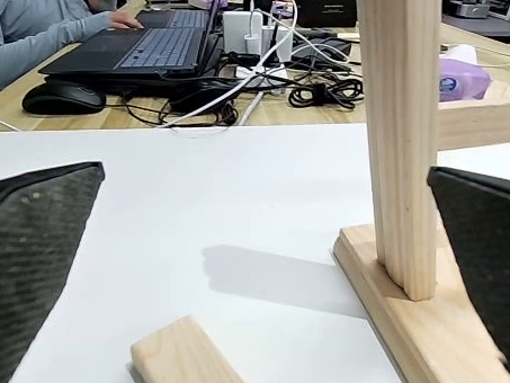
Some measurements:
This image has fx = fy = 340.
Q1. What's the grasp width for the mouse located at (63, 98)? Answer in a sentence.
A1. In reality, the mouse located at (63, 98) is 4.9cm wide.

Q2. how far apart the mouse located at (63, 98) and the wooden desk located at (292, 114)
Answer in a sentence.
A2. The estimated distance from the wooden desk located at (292, 114) to the mouse located at (63, 98) is 33.8cm.

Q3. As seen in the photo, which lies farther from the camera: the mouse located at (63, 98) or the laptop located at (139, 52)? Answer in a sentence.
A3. Of the two, the mouse located at (63, 98) and the laptop located at (139, 52), the farther is the laptop.

